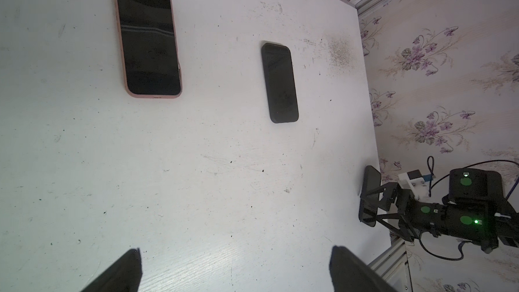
Operator: Will a move to the left bring the gripper farther from the black rectangle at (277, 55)? Return a boolean.
Robot: True
Operator: For the gripper to move toward the pink-rimmed phone at (143, 2), is the correct image-space direction up or down?
Robot: Up.
Operator: Is the gripper to the right or left of the pink-cased phone at (159, 96) in the image?
Robot: Right.
Operator: To put the pink-rimmed phone at (143, 2) at the pink-cased phone at (159, 96), which way in the frame must it move? Answer with up or down.
Robot: Down.
Operator: From the camera's point of view, does the pink-rimmed phone at (143, 2) need to move closer or farther to get to the black rectangle?
Robot: Farther.
